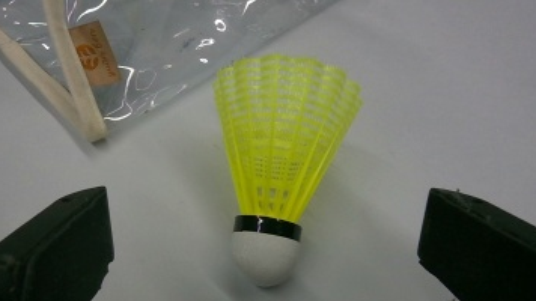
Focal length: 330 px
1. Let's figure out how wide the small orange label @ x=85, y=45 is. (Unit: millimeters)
I'd put it at 17 millimeters.
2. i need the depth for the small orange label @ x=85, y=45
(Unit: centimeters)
Close to 16.5 centimeters.
